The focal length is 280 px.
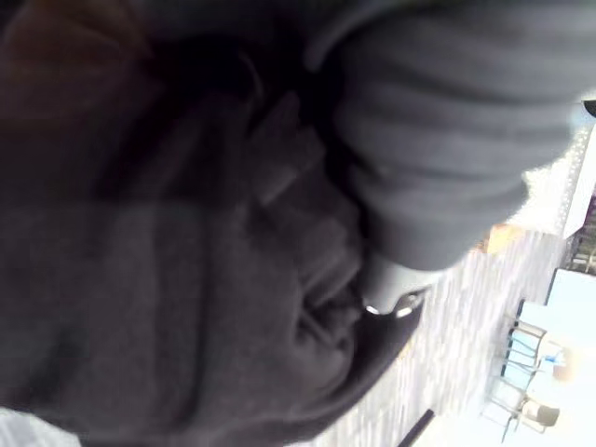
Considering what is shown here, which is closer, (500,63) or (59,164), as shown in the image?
(500,63)

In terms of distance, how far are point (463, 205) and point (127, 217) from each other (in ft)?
0.255

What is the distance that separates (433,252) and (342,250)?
23 millimetres

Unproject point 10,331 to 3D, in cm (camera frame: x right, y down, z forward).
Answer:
(-6.6, 2.2, 6.2)

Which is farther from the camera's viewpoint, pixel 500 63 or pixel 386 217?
pixel 386 217

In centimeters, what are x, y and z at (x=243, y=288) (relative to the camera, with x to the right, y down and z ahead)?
(-1.4, 1.2, 6.1)

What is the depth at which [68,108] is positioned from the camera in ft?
0.233

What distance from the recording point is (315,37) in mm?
51

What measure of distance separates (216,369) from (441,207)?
0.195ft

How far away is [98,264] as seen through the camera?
67mm

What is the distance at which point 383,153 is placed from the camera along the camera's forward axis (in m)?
0.056

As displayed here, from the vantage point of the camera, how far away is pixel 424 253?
7.0cm

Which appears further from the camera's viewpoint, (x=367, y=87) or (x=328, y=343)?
(x=328, y=343)

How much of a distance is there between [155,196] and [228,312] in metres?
0.035

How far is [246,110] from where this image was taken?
61mm

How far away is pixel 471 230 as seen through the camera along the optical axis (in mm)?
66

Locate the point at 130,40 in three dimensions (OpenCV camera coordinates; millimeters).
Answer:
(-47, -51, 74)

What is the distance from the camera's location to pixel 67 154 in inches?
2.72

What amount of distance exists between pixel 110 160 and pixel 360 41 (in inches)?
2.56

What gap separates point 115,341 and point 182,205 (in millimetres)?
39

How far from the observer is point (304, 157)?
0.068 meters
